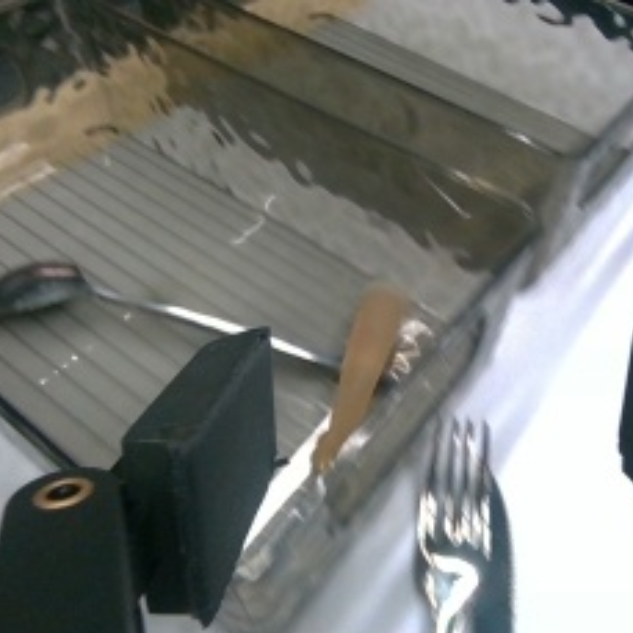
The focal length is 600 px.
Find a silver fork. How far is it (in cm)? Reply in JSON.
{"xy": [454, 532], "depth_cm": 21.4}
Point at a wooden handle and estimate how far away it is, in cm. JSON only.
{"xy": [385, 305], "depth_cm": 26.3}
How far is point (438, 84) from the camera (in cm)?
39.8
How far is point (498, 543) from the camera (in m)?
0.213
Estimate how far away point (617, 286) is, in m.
0.294
